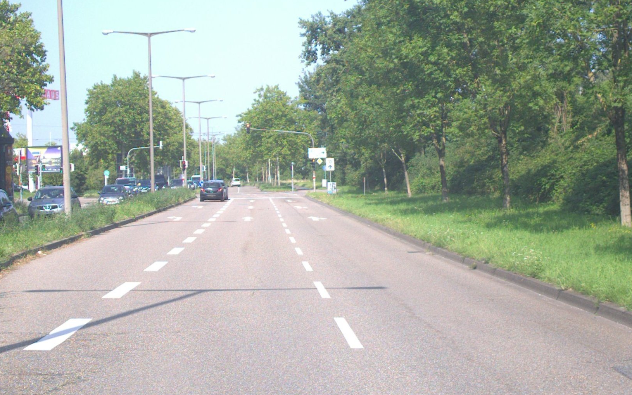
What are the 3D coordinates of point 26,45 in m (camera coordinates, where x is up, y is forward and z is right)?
(7.72, 67.90, -14.84)

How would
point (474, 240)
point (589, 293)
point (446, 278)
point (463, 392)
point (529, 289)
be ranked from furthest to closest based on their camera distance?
point (474, 240)
point (446, 278)
point (529, 289)
point (589, 293)
point (463, 392)

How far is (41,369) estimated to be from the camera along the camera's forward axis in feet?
36.4

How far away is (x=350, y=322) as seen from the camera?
15.0 metres

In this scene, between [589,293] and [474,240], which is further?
[474,240]

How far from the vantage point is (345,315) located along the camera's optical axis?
51.6ft

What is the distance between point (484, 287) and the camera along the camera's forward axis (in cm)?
1997

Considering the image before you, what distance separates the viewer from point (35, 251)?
27904 mm

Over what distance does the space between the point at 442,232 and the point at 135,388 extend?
23.6 m

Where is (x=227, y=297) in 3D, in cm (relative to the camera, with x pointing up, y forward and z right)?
(-137, 1834, -123)

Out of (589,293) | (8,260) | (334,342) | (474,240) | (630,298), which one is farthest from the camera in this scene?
(474,240)

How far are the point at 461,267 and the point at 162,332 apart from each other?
12.5 m

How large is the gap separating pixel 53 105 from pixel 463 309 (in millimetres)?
54975

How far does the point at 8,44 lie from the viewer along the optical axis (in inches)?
2200

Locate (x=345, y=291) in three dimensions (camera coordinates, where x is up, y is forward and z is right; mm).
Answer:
(-1375, 19481, 426)

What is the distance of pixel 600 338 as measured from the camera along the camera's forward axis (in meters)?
13.6

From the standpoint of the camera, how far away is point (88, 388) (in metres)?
10.0

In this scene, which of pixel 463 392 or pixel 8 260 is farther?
pixel 8 260

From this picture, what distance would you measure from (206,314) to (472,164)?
187 feet

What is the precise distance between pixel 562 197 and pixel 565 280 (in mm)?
30142

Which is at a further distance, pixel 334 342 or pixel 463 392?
pixel 334 342

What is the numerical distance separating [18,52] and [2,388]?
4696cm

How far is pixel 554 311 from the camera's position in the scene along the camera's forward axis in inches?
654
